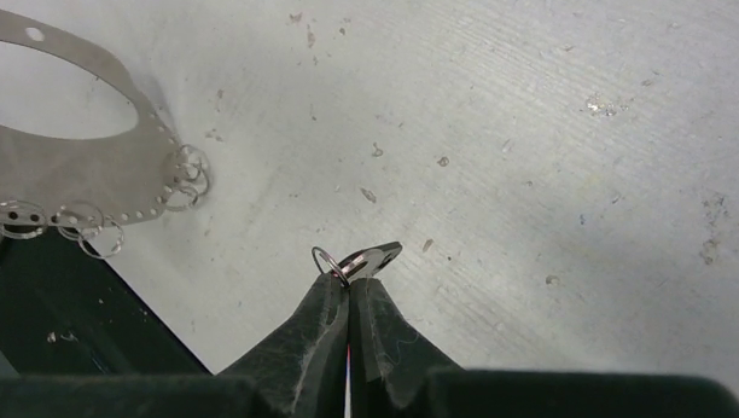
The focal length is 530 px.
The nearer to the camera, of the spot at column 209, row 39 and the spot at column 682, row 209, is the spot at column 682, row 209.
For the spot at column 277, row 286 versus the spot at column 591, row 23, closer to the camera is the spot at column 591, row 23.
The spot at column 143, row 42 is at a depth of 0.36m.
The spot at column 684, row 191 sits 0.22m from the camera.
